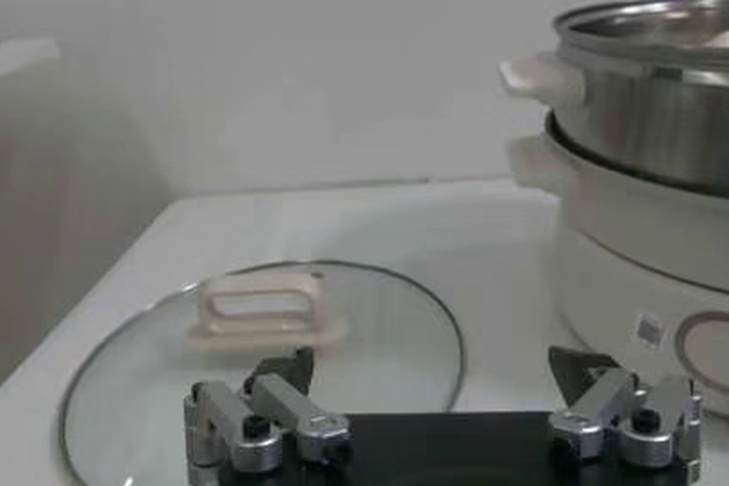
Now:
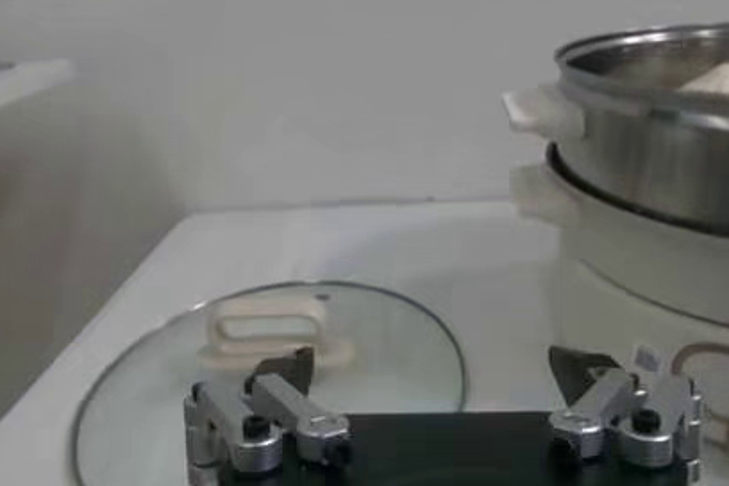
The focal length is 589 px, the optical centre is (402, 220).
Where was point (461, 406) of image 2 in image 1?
[458, 387]
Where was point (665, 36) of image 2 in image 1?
[667, 6]
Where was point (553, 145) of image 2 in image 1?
[551, 115]
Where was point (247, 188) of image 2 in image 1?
[239, 170]
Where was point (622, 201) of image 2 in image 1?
[623, 166]
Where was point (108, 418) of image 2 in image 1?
[97, 399]
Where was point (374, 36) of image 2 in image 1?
[367, 12]
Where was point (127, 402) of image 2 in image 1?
[117, 383]
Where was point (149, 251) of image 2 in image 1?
[140, 235]
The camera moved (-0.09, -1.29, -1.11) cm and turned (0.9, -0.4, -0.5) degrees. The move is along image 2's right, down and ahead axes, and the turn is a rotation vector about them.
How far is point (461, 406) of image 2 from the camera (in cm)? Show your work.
In image 1: (458, 387)
Lens distortion: small
With the camera's turn undone = (458, 387) rotated by (-0.9, 0.4, 0.5) degrees = (461, 398)
Parallax in y = 398 - 406 = -8 px, too small to triangulate
Estimated depth ~ 41.3 cm
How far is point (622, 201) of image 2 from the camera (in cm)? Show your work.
In image 1: (623, 166)
Lens distortion: small
With the camera's turn undone = (623, 166) rotated by (-0.9, 0.4, 0.5) degrees = (628, 177)
Parallax in y = 177 - 201 = -24 px
Pixels from centre = 177 - 220 = -43 px
Depth = (focal length * move down - pixels from centre * move ahead) / parallax = (589 * (-1.29) - (-43) * (-1.11)) / (-24) = (-759.81 - 47.73) / (-24) = -807.54 / (-24) = 33.6 cm
